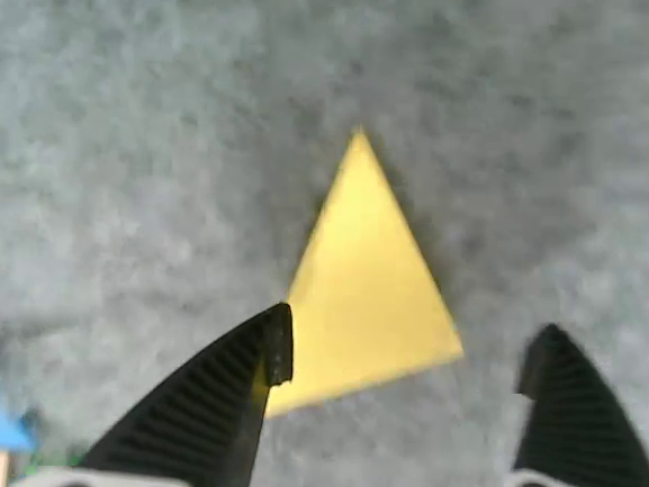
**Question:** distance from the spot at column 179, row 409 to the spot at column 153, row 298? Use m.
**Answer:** roughly 0.058m

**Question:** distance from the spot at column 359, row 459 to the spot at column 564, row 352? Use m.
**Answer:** roughly 0.105m

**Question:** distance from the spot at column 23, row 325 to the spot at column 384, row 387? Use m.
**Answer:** roughly 0.110m

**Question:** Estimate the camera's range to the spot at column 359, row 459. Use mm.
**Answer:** roughly 185mm

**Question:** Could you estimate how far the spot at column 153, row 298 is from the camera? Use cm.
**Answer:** roughly 14.2cm

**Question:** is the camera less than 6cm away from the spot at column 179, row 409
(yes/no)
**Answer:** no

